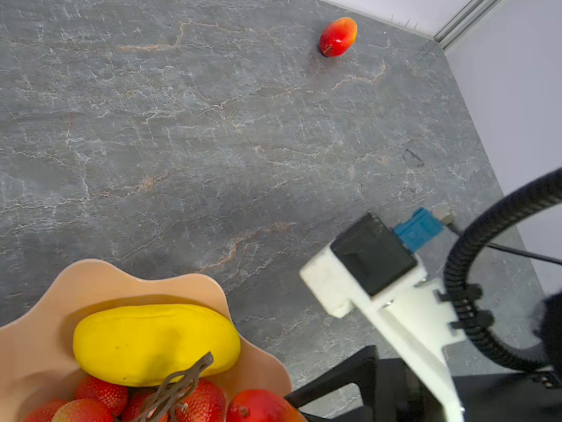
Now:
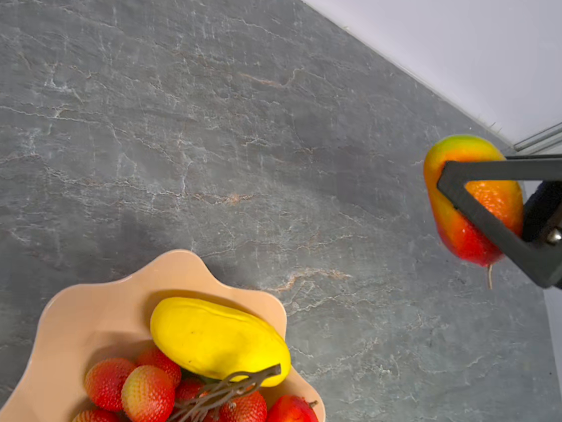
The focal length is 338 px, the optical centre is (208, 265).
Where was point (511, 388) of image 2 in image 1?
[485, 278]
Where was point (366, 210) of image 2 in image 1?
[295, 150]
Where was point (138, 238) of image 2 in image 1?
[47, 261]
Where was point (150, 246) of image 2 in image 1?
[65, 264]
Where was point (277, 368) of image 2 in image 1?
[208, 357]
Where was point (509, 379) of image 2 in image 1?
[481, 270]
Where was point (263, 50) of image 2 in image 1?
[141, 14]
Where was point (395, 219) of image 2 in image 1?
[328, 149]
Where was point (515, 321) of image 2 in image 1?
[473, 211]
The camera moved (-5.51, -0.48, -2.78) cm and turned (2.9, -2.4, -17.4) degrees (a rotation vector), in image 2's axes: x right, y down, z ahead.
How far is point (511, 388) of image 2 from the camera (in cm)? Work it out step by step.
Match in image 1: (485, 278)
Lens distortion: small, but non-square pixels can throw off triangulation
Estimated depth: about 53.8 cm
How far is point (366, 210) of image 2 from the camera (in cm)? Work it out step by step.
Match in image 1: (295, 150)
Lens distortion: small, but non-square pixels can throw off triangulation
Estimated depth: about 48.4 cm
